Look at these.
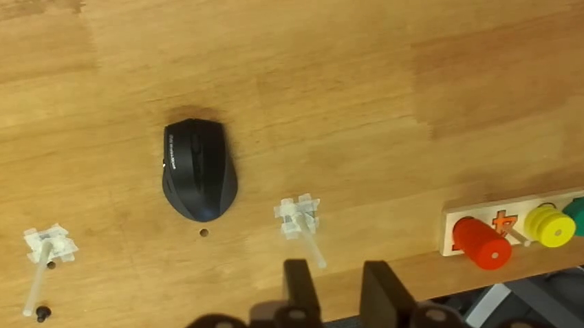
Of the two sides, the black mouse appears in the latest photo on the left.
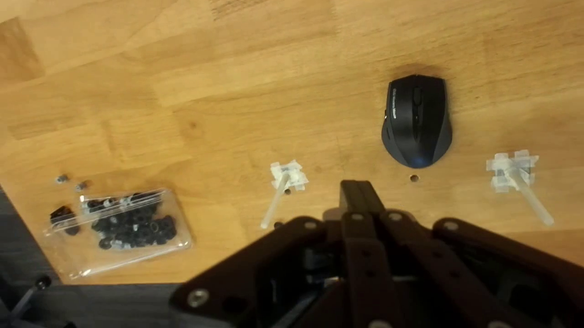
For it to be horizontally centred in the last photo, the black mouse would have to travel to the left.
